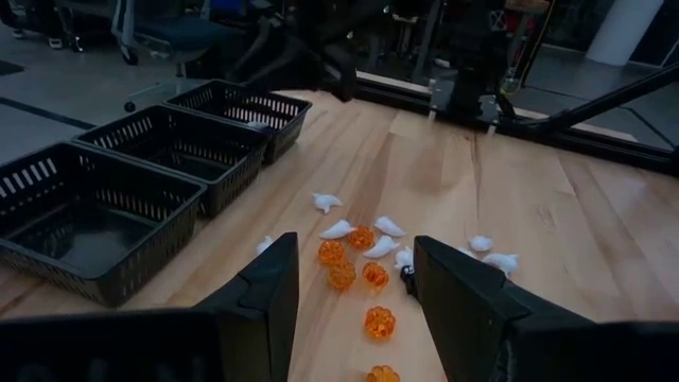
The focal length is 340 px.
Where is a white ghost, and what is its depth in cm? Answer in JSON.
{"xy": [385, 224], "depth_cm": 34.8}
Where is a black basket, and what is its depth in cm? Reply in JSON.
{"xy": [98, 212], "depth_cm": 31.3}
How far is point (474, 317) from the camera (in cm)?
7.2
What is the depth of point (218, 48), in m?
2.407
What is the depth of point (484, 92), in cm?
57.9
